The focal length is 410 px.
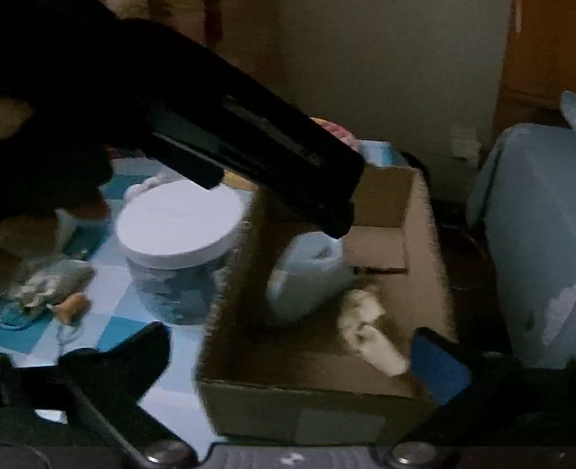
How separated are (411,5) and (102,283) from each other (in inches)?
43.02

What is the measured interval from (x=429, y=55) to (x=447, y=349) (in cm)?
119.8

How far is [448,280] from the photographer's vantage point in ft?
3.66

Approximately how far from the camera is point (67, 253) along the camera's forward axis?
391 mm

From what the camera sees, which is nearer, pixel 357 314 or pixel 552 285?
pixel 357 314

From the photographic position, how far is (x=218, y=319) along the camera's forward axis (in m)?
0.24

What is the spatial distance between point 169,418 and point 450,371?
0.21 metres

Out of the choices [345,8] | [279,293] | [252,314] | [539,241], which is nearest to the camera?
[279,293]

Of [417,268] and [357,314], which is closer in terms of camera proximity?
[357,314]

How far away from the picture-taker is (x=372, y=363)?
261 mm

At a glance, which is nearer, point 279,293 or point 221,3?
point 279,293

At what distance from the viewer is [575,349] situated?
0.53m

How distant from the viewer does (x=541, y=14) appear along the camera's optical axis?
32.18 inches

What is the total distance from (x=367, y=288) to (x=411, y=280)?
0.04 meters

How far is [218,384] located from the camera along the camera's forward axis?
0.20m

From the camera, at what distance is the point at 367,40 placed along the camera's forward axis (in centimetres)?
111.2

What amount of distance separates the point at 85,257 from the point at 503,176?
37.78 inches

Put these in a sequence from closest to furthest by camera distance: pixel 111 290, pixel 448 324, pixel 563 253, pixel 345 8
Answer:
pixel 448 324
pixel 111 290
pixel 563 253
pixel 345 8

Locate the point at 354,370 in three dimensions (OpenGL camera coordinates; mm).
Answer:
(45, -93, -275)

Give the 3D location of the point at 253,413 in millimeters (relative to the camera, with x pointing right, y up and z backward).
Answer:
(-18, -95, -209)

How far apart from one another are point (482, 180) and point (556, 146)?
0.824 feet

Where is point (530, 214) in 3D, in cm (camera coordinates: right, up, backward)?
(51.3, 4.1, -78.4)

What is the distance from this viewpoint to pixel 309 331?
304 millimetres
